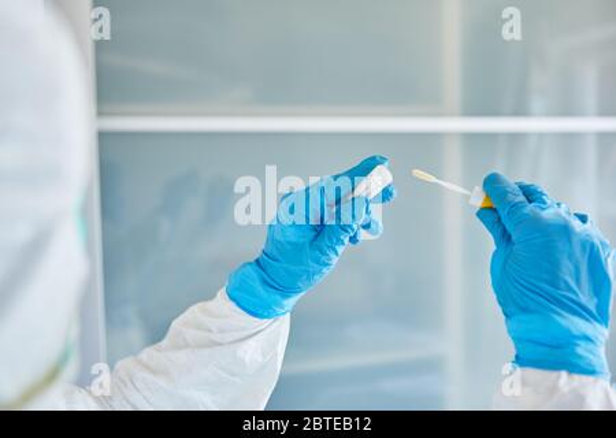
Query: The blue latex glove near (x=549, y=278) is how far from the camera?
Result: about 32.5 inches
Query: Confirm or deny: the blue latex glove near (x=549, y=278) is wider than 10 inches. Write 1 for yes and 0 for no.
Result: 0
